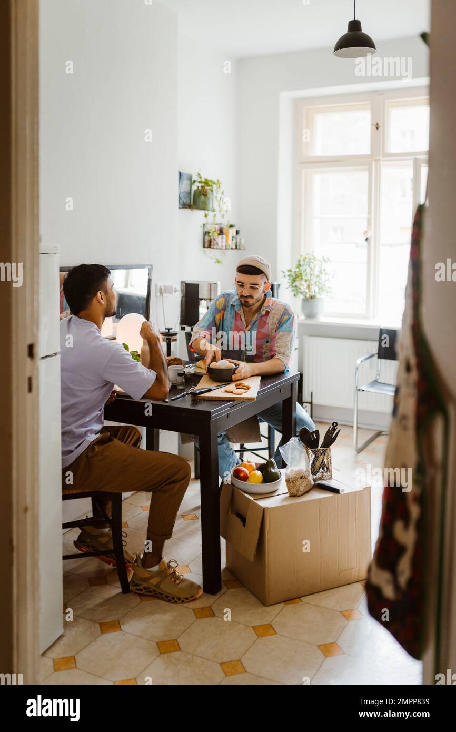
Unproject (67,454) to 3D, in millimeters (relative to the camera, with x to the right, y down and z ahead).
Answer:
(-638, 351, 2572)

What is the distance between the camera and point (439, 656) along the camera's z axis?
117 cm

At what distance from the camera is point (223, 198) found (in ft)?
17.3

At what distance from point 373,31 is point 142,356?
3.20 meters

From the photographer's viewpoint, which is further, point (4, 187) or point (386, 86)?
point (386, 86)

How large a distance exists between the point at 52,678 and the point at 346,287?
13.4 feet

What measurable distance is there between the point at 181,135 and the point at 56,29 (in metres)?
1.63

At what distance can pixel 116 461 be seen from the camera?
261 centimetres

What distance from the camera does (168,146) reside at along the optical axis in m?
4.10

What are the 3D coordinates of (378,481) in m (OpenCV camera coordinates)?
(0.95, 0.73, 4.07)

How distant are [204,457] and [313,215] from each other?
11.5 feet

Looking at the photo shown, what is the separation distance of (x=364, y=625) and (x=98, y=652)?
1.01 meters

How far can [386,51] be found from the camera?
4.83 m

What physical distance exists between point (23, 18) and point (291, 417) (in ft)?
7.99

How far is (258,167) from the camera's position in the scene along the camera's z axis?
5391 millimetres

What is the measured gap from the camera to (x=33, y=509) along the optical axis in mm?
1580

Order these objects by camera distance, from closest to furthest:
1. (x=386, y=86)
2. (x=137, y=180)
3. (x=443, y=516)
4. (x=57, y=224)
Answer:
(x=443, y=516)
(x=57, y=224)
(x=137, y=180)
(x=386, y=86)

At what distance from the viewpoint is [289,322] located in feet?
11.5

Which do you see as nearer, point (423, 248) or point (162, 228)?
point (423, 248)

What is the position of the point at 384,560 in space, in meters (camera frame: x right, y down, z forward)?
(0.27, 0.34, 1.13)

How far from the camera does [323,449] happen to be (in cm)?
283

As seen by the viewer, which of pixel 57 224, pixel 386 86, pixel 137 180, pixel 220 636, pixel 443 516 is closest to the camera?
pixel 443 516

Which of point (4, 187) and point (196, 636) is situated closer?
point (4, 187)
